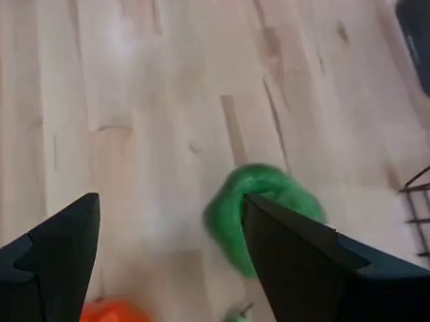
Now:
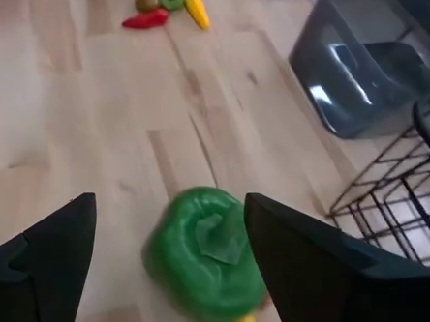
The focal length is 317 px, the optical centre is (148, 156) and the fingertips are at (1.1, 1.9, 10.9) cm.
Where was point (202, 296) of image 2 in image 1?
[244, 260]
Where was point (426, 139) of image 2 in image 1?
out of view
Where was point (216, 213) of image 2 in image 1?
[270, 191]
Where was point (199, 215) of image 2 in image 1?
[253, 191]
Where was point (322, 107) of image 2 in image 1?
[424, 68]
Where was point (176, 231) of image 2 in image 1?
[231, 203]
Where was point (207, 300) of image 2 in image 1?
[247, 263]
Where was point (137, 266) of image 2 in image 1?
[200, 224]
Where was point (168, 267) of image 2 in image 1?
[220, 232]
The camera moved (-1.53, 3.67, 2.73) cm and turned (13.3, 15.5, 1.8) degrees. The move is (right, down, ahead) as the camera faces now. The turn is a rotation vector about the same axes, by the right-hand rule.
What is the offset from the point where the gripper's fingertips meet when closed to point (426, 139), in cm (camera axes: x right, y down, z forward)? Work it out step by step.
Match in image 1: out of view, so can't triangulate
Estimated depth ~ 16.4 cm
Right of the camera ~ 14.6 cm
Down from the camera ~ -0.9 cm
Offset = (right, down, depth) - fingertips = (14.6, -0.9, 16.4) - (1.1, 1.9, 10.9) = (13.5, -2.8, 5.5) cm
Is that point where the fingertips would close? no
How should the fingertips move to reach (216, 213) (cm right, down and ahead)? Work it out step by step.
Match in image 1: (270, 191)
Lens distortion: small
Without the rotation = (270, 191) rotated by (-13.3, -15.5, -1.8) degrees = (184, 262)
Disparity in y = 262 - 213 = 49 px
Pixels from centre = 262 - 156 = 106 px
Depth = (focal length * move down - pixels from centre * move ahead) / disparity = (317 * 3.67 - 106 * 2.73) / 49 = (1163.39 - 289.38) / 49 = 874.01 / 49 = 17.8 cm
Right of the camera = (x - centre x) * depth / focal length = (216 - 148) * 17.8 / 317 = 3.8 cm
Down from the camera = (y - centre y) * depth / focal length = (213 - 156) * 17.8 / 317 = 3.2 cm
Offset = (right, down, depth) - fingertips = (3.8, 3.2, 17.8) - (1.1, 1.9, 10.9) = (2.7, 1.3, 6.9) cm
Is that point where the fingertips would close? no
